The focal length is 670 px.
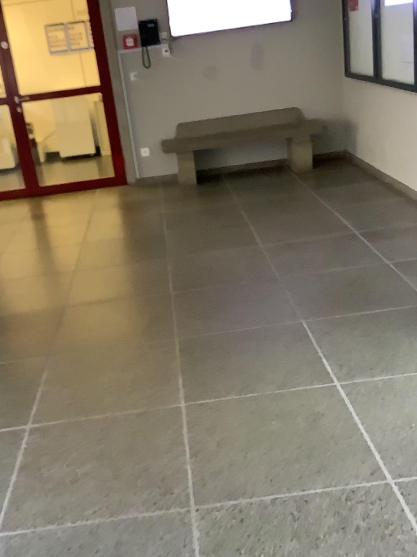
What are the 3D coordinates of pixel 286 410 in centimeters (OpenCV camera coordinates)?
(33, 55, 283)

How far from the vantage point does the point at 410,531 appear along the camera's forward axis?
212 centimetres

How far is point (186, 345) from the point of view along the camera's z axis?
3.50 m

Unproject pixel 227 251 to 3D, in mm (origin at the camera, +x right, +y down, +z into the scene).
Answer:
(135, -193, 4820)

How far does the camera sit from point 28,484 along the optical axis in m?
2.53

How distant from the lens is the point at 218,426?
2.78m

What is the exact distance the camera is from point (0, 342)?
3767 millimetres

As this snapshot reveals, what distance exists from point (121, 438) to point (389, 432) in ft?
3.49

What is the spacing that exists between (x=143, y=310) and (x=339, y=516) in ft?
6.65

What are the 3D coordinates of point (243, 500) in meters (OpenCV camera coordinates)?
(0.12, 0.76, 2.33)

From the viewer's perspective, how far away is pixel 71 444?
109 inches

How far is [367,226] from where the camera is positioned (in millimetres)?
4954

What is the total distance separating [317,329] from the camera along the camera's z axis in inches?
138

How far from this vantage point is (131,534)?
7.33 ft
